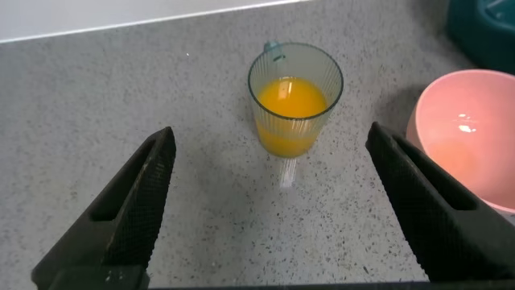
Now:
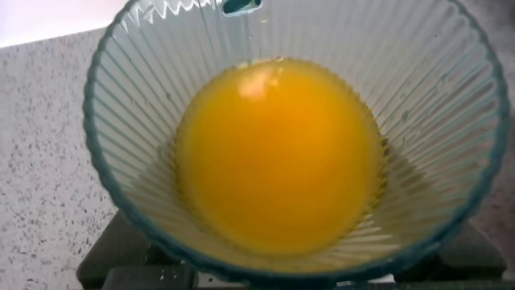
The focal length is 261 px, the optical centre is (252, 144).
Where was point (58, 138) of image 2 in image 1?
[152, 86]
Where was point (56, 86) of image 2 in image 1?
[146, 55]
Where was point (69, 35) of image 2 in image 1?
[150, 22]
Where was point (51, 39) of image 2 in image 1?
[138, 24]
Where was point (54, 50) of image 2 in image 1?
[141, 32]
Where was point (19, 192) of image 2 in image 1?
[132, 115]
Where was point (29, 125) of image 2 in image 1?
[132, 78]
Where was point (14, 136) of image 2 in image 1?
[124, 84]
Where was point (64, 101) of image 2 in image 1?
[153, 65]
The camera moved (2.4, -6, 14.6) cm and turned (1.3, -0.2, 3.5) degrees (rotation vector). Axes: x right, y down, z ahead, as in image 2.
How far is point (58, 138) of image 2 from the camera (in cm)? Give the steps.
Same point in image 1: (152, 86)
Lens distortion: small
Corrected for the turn = (152, 86) rotated by (-1.3, 0.2, -3.5) degrees = (150, 98)
Parallax in x = 150 - 58 = 92 px
Pixels from centre = 150 - 252 = -102 px
Depth = (focal length * move right - pixels from centre * move ahead) / parallax = (261 * 2.4 - (-102) * 14.6) / 92 = (626.4 - (-1489.2)) / 92 = 2115.6 / 92 = 23.0 cm
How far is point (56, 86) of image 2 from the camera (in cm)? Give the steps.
Same point in image 1: (146, 55)
Lens distortion: small
Corrected for the turn = (146, 55) rotated by (-1.3, 0.2, -3.5) degrees = (143, 68)
Parallax in x = 143 - 56 = 87 px
Pixels from centre = 143 - 252 = -109 px
Depth = (focal length * move right - pixels from centre * move ahead) / parallax = (261 * 2.4 - (-109) * 14.6) / 87 = (626.4 - (-1591.4)) / 87 = 2217.8 / 87 = 25.5 cm
